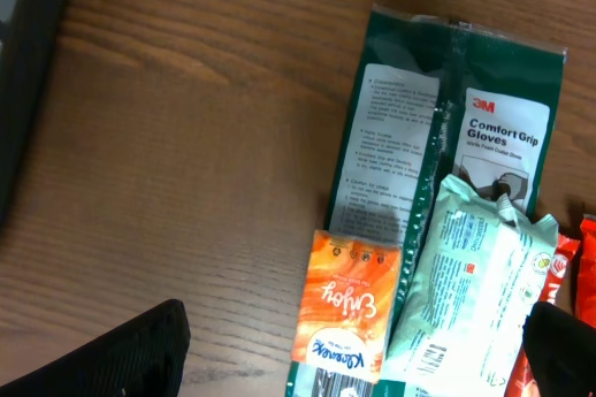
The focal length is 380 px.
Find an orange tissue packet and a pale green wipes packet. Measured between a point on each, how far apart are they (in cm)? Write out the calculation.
Orange tissue packet: at (352, 280), depth ≈ 20.4 cm
Pale green wipes packet: at (487, 252), depth ≈ 21.5 cm
Gap in the image plane ≈ 7.9 cm
Depth gap = 21.5 - 20.4 = 1.1 cm
Distance = √(gap in the image plane² + depth gap²) = √(7.9² + 1.1²) = 8.0 cm
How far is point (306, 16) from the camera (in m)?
0.258
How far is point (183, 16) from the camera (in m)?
0.253
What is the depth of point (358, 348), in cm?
20.1
